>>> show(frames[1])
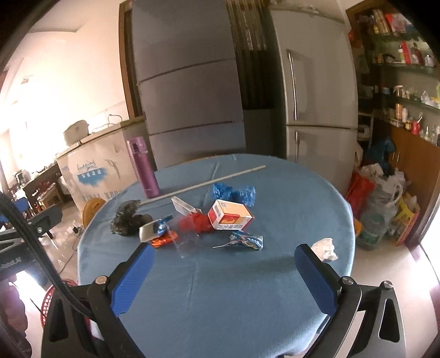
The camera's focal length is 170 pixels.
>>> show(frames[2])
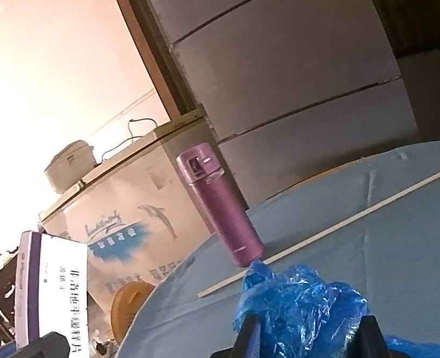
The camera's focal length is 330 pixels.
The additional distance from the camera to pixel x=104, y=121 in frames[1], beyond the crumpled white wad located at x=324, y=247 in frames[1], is 125 cm.
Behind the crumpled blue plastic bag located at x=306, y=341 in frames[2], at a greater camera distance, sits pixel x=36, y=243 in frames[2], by 6 cm.
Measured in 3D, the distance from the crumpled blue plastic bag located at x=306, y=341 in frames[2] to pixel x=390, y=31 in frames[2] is 151 cm.
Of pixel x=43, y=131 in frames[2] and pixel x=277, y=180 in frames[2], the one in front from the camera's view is pixel x=277, y=180 in frames[2].
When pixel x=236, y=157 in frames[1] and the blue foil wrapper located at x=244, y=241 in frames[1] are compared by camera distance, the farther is pixel x=236, y=157 in frames[1].
